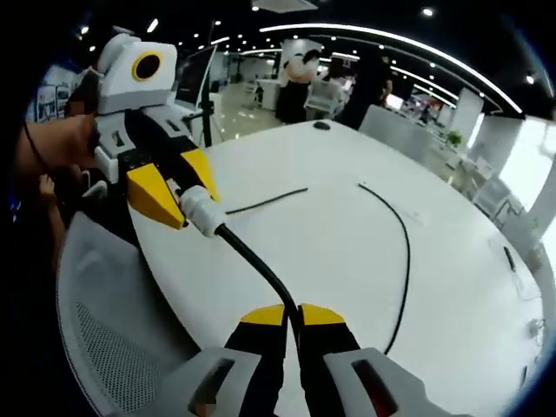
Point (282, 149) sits 64.8 centimeters from the camera.
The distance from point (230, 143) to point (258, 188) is 30.7 centimeters.
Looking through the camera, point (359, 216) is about 43.5 centimeters away.
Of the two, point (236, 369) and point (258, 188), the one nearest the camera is point (236, 369).
